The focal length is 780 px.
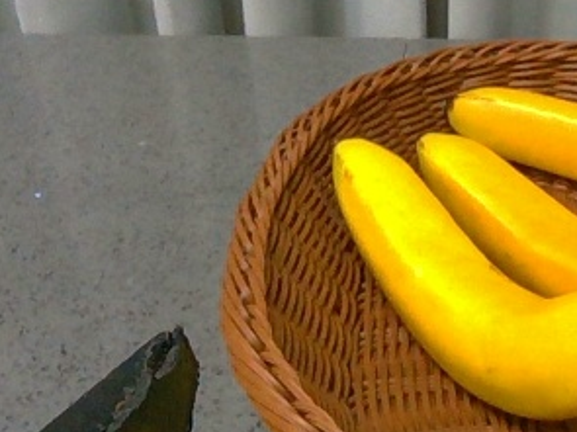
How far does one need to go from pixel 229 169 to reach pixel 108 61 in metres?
0.22

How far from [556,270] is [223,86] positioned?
1.116 ft

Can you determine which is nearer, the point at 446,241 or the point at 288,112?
the point at 446,241

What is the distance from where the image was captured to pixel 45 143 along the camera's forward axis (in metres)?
0.52

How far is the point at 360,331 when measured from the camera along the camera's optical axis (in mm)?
326

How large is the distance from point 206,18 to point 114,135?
8.06 inches

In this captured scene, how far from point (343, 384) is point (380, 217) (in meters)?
0.07

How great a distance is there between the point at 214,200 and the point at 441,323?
189 mm

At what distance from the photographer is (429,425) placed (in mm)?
283

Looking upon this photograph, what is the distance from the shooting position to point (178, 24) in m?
0.68

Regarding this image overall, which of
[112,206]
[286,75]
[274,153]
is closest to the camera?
[274,153]

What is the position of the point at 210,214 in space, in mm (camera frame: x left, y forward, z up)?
(41, 432, 1)

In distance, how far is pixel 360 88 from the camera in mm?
401

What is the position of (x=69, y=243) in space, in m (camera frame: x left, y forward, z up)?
(0.109, 0.421, -0.013)

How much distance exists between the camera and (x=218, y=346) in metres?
0.34

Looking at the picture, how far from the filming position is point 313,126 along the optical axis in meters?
0.37

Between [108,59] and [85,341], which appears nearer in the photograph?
[85,341]

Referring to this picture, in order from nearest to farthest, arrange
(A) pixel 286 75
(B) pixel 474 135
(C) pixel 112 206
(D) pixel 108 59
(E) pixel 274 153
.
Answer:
(E) pixel 274 153 → (B) pixel 474 135 → (C) pixel 112 206 → (A) pixel 286 75 → (D) pixel 108 59

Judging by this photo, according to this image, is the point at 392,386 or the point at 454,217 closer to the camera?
the point at 392,386

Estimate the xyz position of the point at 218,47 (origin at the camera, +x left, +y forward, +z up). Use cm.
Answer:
(5.7, 65.3, 13.9)

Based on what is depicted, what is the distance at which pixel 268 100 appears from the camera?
0.56 metres

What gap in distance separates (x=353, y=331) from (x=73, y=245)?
167 mm

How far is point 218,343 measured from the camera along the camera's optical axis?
1.134ft
